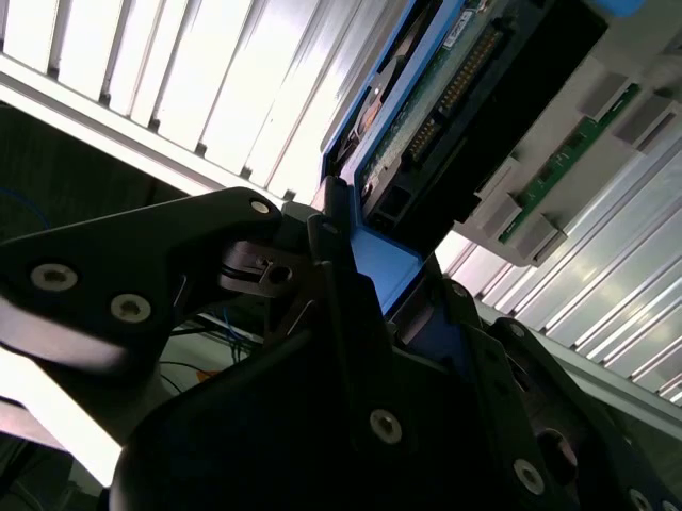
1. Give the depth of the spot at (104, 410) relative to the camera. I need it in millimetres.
67
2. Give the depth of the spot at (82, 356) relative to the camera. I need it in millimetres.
67
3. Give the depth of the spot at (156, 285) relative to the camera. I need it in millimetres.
77
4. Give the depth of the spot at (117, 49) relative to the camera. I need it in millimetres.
305
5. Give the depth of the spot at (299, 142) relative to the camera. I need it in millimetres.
332
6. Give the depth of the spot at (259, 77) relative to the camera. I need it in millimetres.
310
